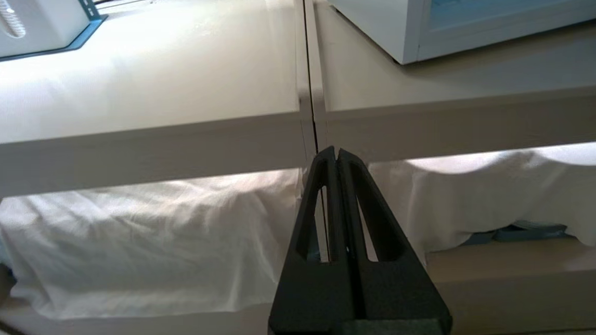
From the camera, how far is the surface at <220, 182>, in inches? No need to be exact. 29
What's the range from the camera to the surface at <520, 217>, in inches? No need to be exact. 28
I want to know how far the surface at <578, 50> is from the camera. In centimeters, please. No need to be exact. 45
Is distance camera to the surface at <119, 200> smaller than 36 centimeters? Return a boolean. false
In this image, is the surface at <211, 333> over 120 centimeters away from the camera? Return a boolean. false
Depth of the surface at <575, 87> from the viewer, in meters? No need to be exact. 0.40
